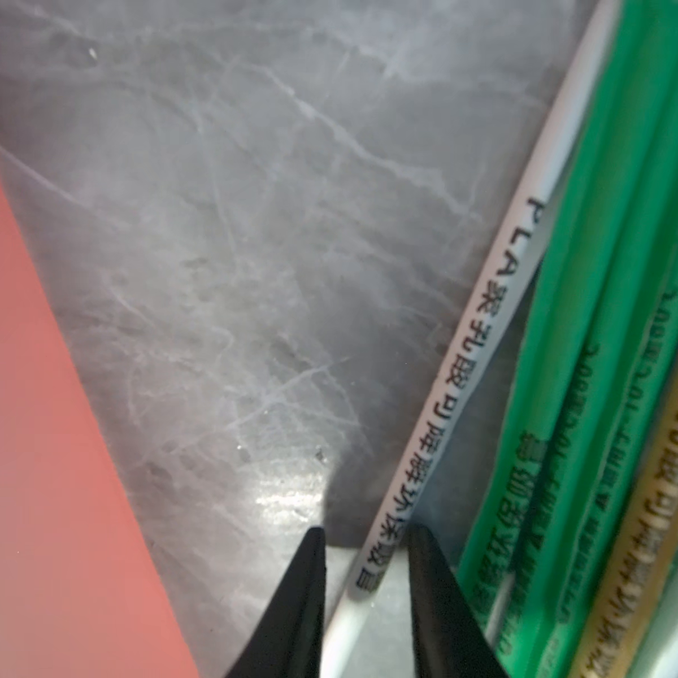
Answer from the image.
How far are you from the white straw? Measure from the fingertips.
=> 0.050 metres.
